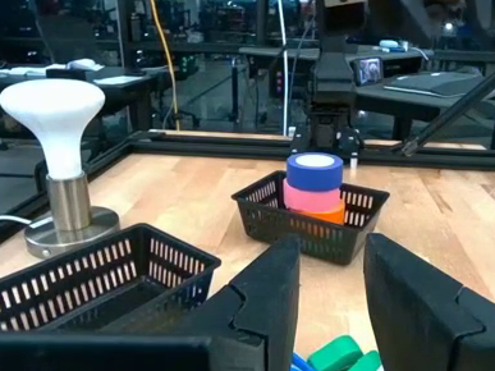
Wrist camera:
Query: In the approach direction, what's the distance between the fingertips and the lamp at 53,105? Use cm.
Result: Roughly 30.0 cm
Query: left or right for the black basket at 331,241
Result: Right
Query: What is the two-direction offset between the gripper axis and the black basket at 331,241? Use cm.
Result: 3.1 cm to the right, 15.1 cm down
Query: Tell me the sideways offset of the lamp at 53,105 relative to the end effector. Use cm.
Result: 24.1 cm to the left
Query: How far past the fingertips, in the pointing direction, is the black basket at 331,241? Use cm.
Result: Roughly 28.8 cm
